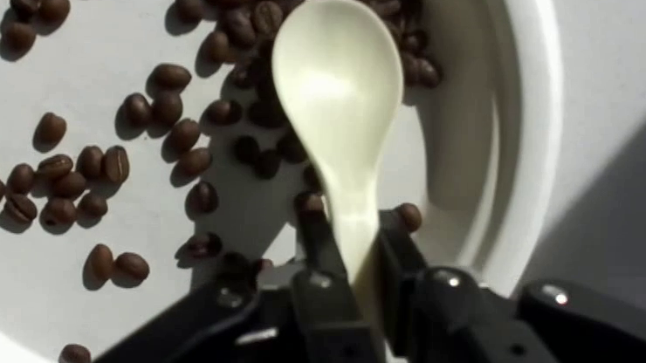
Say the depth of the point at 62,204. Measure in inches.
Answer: 7.2 in
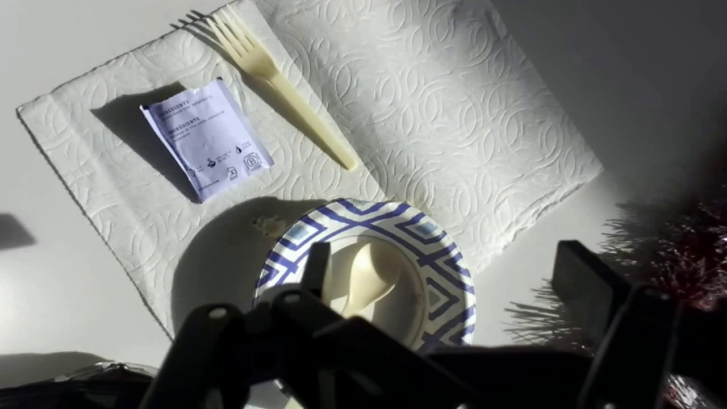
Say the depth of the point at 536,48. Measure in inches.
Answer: 14.1 in
